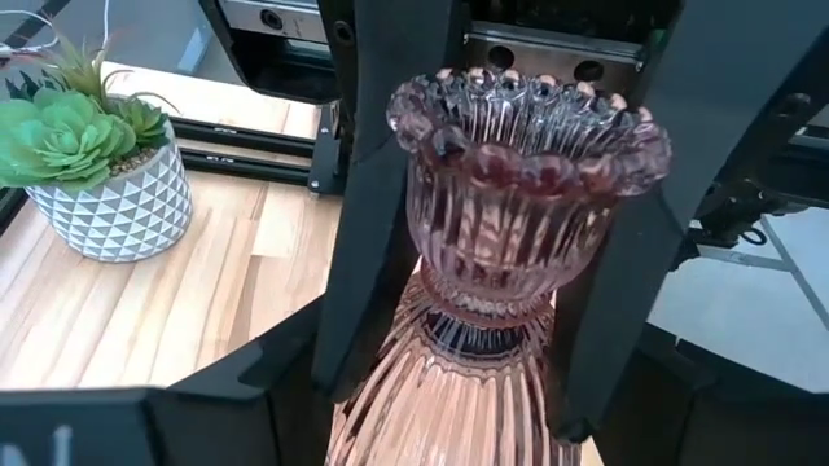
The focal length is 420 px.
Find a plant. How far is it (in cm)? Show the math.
Location: (65, 140)
Edges: (64, 186), (69, 90)
Span in the image = √((69 - 64)² + (186 - 90)²) = 96 px
Real span ≈ 8.4 cm
Distance = focal length × real span / span in the image = 420 × 8.4 / 96 = 36.8 cm
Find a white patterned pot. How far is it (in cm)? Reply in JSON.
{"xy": [119, 220], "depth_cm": 39.7}
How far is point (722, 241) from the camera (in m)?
0.698
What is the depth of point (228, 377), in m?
0.063
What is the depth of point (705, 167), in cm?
6.5
